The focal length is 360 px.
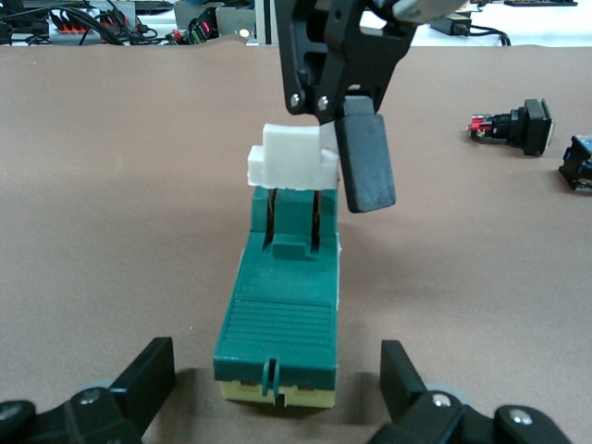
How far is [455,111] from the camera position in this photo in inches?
15.31

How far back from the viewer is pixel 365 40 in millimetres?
155

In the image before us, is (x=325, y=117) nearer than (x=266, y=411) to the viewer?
No

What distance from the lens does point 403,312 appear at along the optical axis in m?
0.18

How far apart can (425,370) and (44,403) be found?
0.15m

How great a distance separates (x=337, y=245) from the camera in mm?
169

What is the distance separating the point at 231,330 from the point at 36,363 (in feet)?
0.31

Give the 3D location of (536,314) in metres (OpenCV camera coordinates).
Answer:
(0.117, 0.043, 0.175)

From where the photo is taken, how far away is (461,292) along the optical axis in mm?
185

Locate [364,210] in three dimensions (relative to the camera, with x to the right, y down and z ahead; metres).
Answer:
(0.031, -0.007, 0.168)

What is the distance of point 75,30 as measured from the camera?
68.1 centimetres

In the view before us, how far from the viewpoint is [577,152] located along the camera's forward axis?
10.34 inches

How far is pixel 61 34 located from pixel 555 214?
2.804 feet

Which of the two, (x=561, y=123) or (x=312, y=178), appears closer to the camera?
(x=312, y=178)

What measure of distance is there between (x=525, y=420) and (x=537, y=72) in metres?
0.57

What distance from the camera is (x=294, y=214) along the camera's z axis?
0.558 feet

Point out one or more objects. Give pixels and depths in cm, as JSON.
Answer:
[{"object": "load switch", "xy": [282, 305], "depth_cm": 14.2}]

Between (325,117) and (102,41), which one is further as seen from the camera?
(102,41)
